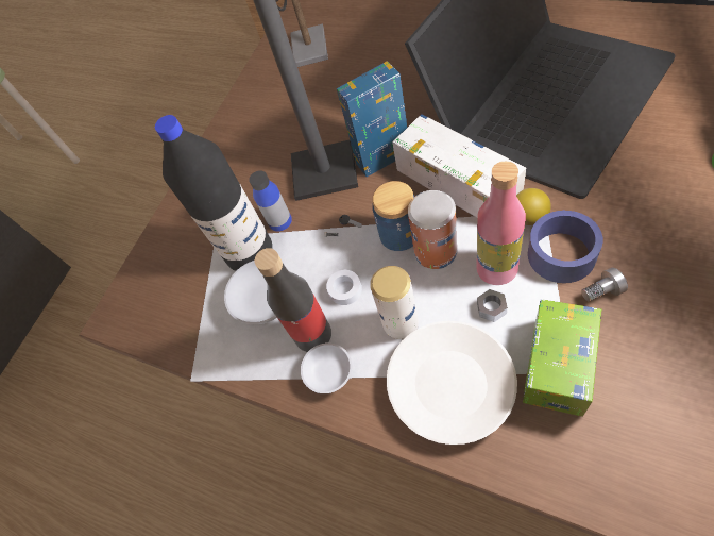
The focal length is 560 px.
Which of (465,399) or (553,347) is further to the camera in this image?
(465,399)

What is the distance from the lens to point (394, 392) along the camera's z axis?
2.532 ft

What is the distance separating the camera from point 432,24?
0.867m

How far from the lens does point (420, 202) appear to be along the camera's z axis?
0.796 meters

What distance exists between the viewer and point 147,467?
1.522 meters

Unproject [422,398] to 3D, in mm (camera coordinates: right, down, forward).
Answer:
(89, 180, 779)

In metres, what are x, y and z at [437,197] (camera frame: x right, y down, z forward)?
(0.112, -0.099, 0.796)

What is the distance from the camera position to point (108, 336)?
92.3 cm

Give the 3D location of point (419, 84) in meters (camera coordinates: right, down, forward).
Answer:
(0.118, -0.351, 1.082)

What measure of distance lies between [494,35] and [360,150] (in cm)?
30.9

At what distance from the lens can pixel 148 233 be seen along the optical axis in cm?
102.0

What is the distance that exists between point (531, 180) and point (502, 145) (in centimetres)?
8.3

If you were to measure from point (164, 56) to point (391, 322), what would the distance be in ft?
7.005

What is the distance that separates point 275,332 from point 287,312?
159 mm

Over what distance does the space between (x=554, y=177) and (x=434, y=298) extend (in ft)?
0.916

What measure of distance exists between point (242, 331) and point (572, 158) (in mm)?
596

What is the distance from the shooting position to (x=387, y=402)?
0.789 metres

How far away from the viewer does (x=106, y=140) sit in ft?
7.294

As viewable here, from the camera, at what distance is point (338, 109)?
42.90 inches
